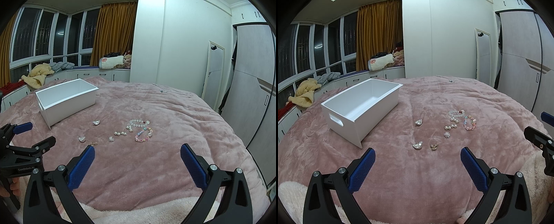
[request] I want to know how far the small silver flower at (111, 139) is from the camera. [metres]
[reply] 0.35
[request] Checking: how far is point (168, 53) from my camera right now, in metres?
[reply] 1.29
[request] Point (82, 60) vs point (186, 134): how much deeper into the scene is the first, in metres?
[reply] 1.81
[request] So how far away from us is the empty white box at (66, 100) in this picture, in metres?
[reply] 0.35
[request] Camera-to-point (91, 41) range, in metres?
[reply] 1.99
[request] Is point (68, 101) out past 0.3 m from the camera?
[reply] yes
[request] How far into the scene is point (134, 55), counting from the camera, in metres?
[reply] 1.31
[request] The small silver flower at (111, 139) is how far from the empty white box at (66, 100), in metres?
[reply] 0.24
